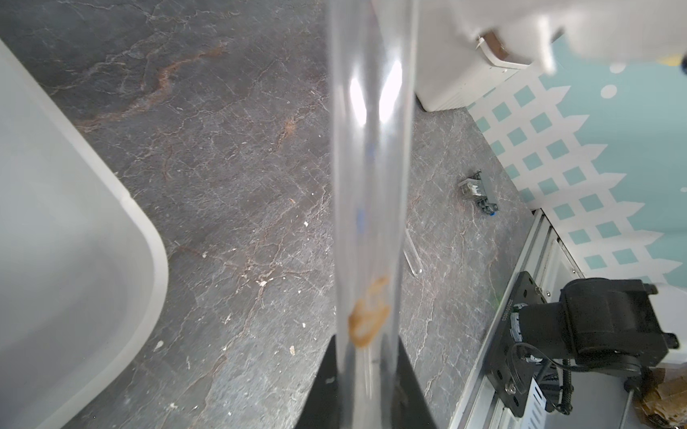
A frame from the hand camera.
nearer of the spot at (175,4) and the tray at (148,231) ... The tray at (148,231).
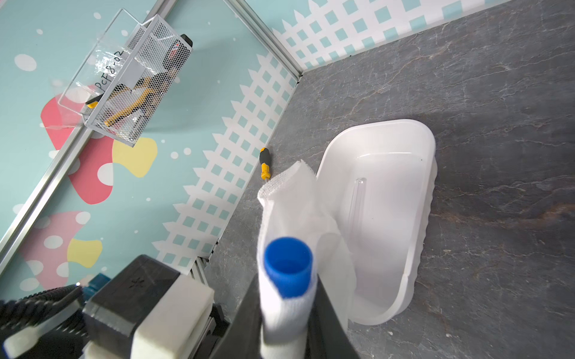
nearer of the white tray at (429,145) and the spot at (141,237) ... The white tray at (429,145).
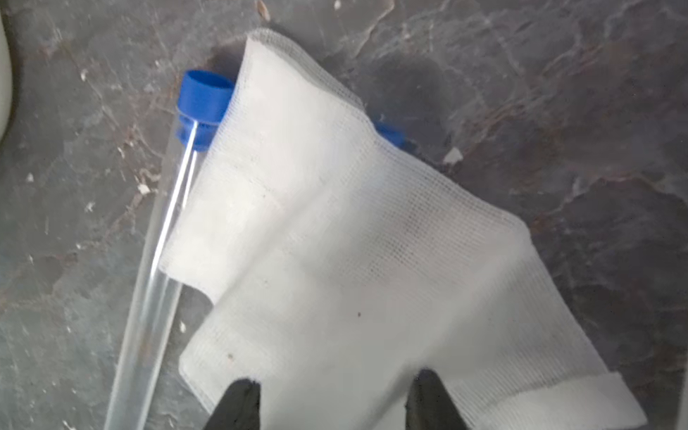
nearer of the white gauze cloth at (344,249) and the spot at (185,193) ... The white gauze cloth at (344,249).
